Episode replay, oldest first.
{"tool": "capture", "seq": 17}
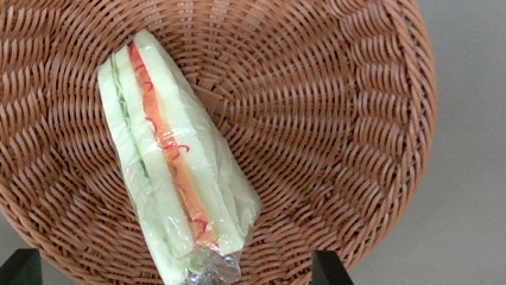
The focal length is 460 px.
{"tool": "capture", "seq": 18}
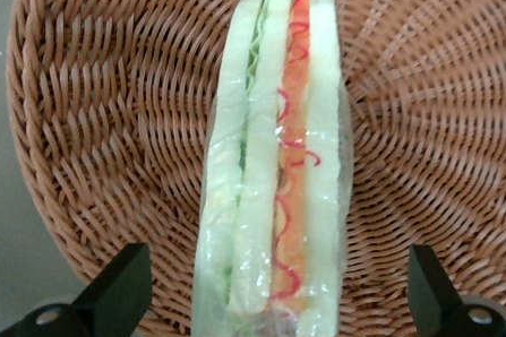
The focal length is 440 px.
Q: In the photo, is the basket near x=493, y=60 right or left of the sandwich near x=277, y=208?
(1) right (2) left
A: (1)
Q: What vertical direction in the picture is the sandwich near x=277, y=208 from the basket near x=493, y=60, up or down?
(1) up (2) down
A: (2)
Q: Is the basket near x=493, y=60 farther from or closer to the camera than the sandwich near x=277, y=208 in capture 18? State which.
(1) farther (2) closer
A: (1)
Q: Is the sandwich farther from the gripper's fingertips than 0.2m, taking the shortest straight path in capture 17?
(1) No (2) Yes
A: (1)
